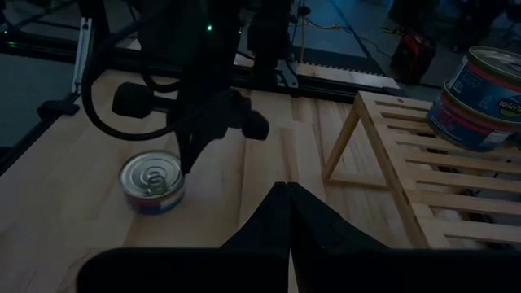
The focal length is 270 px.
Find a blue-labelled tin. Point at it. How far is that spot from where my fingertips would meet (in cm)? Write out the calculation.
Where the fingertips would meet: pixel (288, 193), depth ≈ 10.9 cm
Blue-labelled tin: pixel (476, 131), depth ≈ 26.9 cm
Ahead = object depth - fingertip depth = 26.9 - 10.9 = 16.0 cm
Right of the fingertips ≈ 21.0 cm
Down from the fingertips ≈ -3.6 cm
Distance = sqrt(ahead^2 + right^2 + down^2) = sqrt(16.0^2 + 21.0^2 + (-3.6)^2) = 26.6 cm
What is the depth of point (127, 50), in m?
0.622
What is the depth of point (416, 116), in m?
0.319
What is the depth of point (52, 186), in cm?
36.1
